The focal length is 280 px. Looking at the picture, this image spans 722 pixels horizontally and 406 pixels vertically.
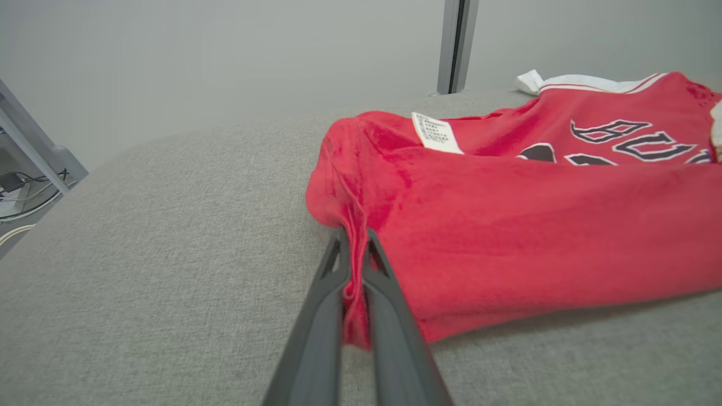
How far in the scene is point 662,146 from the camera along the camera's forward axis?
191mm

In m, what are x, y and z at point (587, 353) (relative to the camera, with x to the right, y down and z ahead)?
(0.099, 0.060, 0.115)

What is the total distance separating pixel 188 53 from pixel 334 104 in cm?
31.1

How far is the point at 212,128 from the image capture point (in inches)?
13.50

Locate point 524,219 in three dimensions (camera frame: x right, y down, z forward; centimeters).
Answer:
(8.4, 0.2, 13.8)

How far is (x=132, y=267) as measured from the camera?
180 mm

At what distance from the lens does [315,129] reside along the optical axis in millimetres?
293

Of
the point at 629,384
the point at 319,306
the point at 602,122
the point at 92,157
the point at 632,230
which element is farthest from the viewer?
the point at 92,157

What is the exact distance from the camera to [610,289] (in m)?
0.122

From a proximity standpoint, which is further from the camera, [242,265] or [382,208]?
[242,265]

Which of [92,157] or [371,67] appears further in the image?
[92,157]

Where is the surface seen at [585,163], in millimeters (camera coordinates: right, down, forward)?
(154, -36, 183)

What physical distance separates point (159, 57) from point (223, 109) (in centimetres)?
14.9

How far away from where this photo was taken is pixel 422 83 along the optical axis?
2.033 feet

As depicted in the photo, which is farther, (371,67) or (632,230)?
(371,67)

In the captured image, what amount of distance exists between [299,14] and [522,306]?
2.009ft

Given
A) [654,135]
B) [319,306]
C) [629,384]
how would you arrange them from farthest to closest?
[654,135] → [629,384] → [319,306]

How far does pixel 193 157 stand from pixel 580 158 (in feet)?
1.137

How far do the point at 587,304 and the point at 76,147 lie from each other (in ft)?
3.228

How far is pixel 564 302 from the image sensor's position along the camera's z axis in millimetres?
119

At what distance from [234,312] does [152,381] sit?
1.83 inches

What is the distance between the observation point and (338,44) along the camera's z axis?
555mm

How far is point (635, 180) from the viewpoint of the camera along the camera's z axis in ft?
0.487
